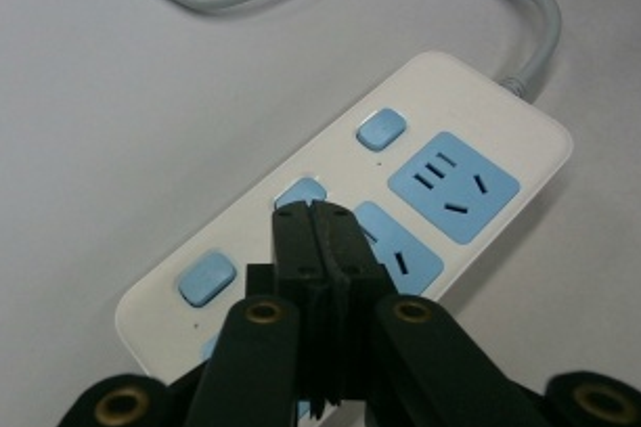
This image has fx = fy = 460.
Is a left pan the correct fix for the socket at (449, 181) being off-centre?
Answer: no
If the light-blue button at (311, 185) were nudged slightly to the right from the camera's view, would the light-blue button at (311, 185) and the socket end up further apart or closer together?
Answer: closer together
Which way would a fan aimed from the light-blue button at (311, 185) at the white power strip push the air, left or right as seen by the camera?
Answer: right
